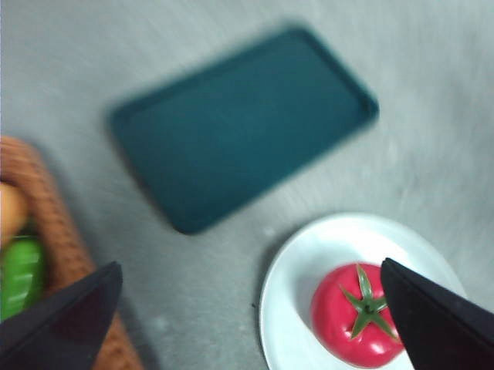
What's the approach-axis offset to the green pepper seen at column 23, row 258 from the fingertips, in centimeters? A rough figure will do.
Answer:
Still 12 cm.
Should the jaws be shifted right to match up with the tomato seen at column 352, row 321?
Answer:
yes
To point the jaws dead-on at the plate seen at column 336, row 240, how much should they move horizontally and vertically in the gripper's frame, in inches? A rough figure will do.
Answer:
To center the plate seen at column 336, row 240 on the tool axis, the gripper moves 3 in to the right and 4 in down.
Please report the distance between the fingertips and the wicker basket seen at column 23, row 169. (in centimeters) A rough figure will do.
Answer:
Distance is 23 cm.
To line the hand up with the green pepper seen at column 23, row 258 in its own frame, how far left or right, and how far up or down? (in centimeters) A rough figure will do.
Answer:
In the gripper's frame, pointing the fingers straight at the green pepper seen at column 23, row 258 calls for a shift of 17 cm to the left and 7 cm down.
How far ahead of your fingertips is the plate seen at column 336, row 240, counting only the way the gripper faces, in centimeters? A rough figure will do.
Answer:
19 cm or so.
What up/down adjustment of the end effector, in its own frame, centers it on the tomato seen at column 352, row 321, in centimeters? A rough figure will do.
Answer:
For the arm to point straight at the tomato seen at column 352, row 321, its up/down shift in the gripper's frame is 12 cm down.
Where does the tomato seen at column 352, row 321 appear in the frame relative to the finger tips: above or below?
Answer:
The tomato seen at column 352, row 321 appears below the finger tips in the frame.
